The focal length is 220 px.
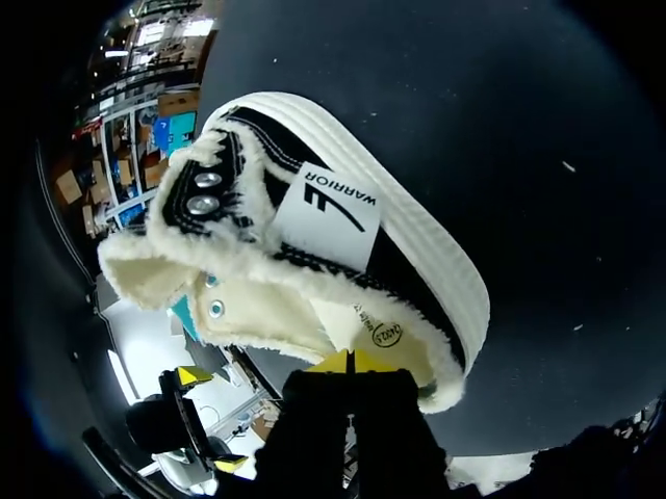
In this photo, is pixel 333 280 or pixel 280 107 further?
pixel 280 107

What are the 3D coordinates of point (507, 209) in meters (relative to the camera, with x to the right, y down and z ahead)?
(0.069, -0.024, 0.074)

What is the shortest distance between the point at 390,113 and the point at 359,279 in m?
0.09

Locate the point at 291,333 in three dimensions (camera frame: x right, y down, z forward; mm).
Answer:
(-31, 38, 117)

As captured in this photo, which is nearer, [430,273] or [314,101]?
[430,273]

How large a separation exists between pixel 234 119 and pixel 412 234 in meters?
0.12

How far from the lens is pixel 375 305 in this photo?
0.07 metres

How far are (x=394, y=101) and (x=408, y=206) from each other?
5.6 cm

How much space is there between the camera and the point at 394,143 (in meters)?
0.10

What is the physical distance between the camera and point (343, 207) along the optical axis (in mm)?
76

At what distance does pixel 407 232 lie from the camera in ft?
0.27

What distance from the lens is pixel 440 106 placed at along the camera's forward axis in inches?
2.85

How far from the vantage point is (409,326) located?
0.228 ft

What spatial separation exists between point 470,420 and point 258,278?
196 millimetres

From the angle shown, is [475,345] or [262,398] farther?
[262,398]

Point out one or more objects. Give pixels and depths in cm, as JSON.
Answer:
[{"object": "shoe", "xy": [311, 239], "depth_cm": 6.9}, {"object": "cream insole", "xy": [387, 339], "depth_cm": 9.8}]

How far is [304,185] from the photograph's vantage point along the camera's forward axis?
0.246ft

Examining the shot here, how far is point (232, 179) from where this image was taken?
0.07 m
